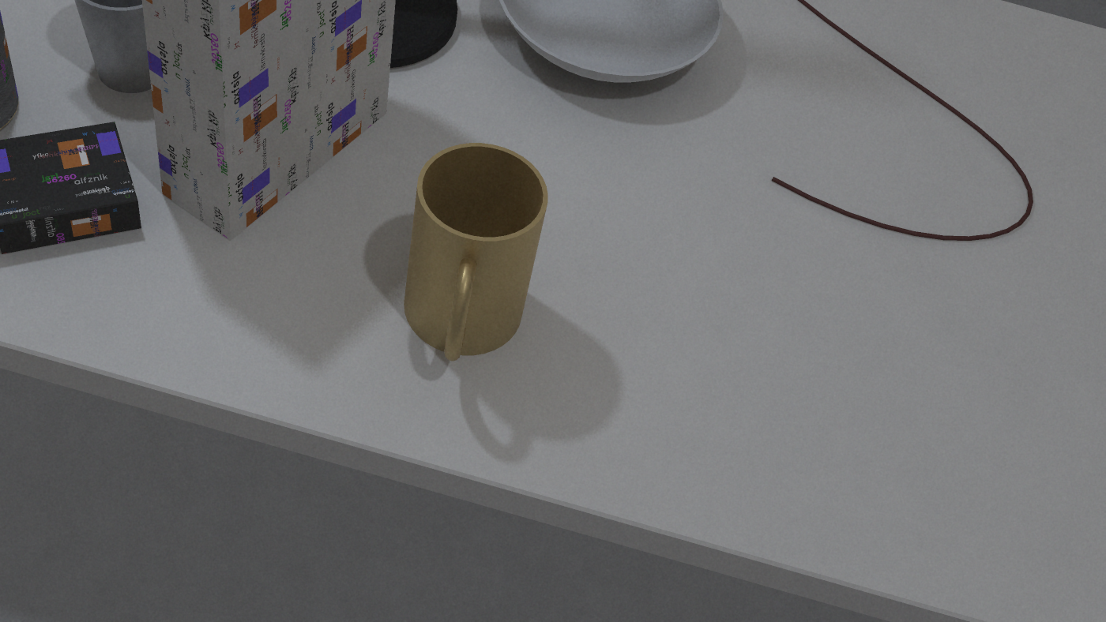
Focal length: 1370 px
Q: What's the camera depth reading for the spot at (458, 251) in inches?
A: 31.5 in.
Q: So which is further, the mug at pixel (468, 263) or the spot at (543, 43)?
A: The spot at (543, 43).
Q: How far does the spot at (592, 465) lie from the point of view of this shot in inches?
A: 33.3 in.
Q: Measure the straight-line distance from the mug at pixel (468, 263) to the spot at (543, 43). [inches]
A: 12.6 in.
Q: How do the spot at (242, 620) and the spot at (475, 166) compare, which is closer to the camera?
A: The spot at (475, 166).
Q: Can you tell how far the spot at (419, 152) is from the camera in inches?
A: 38.6 in.
